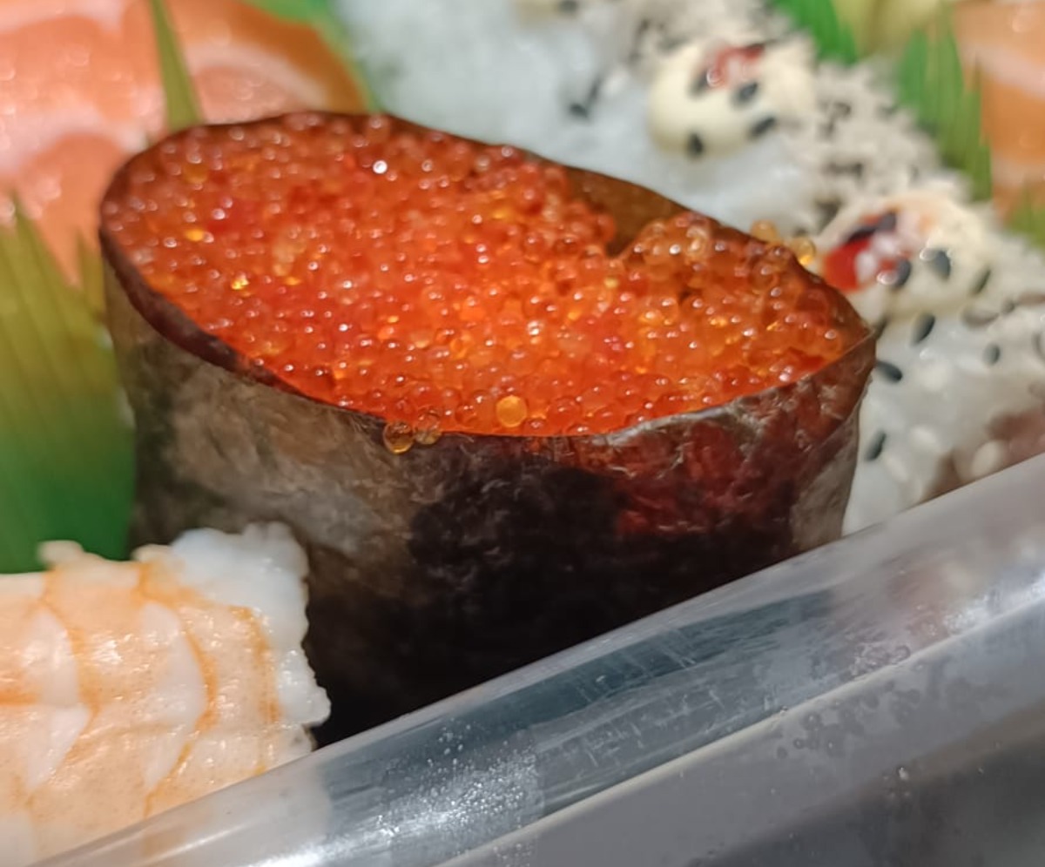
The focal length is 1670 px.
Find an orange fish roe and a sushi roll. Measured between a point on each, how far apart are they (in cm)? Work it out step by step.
Orange fish roe: at (458, 282), depth ≈ 11.5 cm
Sushi roll: at (467, 391), depth ≈ 10.9 cm
Gap across the image ≈ 0.8 cm
Depth gap = 11.5 - 10.9 = 0.6 cm
Straight-line distance = √(gap across the image² + depth gap²) = √(0.8² + 0.6²) = 1.0 cm
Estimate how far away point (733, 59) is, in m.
0.13
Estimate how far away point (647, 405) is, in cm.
10.9
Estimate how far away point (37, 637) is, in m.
0.10
